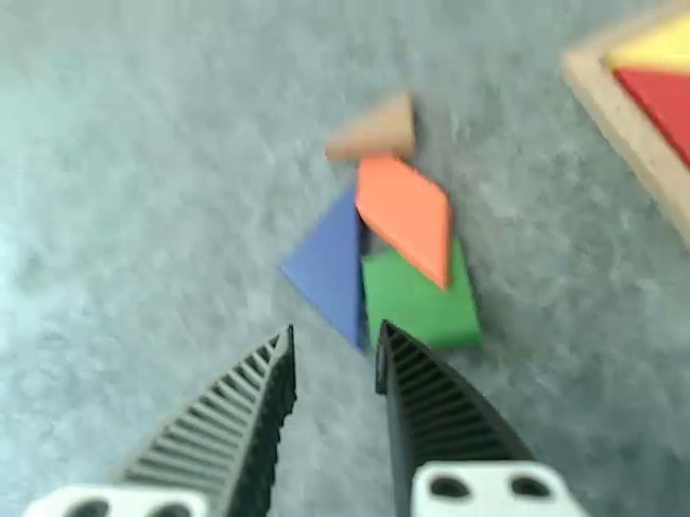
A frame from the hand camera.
Could you tell me how far apart the orange parallelogram seen at <404, 213> and the dark blue triangle seen at <329, 264> really are? Tell me briefly.
That's roughly 1.3 inches.
Now find how far the surface at <368, 369> is from the green square seen at <421, 305>. Tell me briefly.
That's roughly 1.1 inches.
Tell me the distance from the viewpoint to the surface at <308, 501>. Tell me briefly.
6.2 inches, roughly.
How far from the camera would you say the surface at <425, 41> is? Tell me briefly.
8.3 inches.
Which sits closer to the camera, the green square seen at <421, 305> or the surface at <129, 433>, in this frame? Tell me briefly.
The green square seen at <421, 305> is closest.
i need the depth for the orange parallelogram seen at <404, 213>
Tell me briefly.
The orange parallelogram seen at <404, 213> sits about 6.7 inches away.
Quick one: depth of the dark blue triangle seen at <329, 264>? Tell me briefly.
Estimated at 7.0 inches.
I'm checking: the surface at <86, 343> further than 5 inches from the camera?
Yes
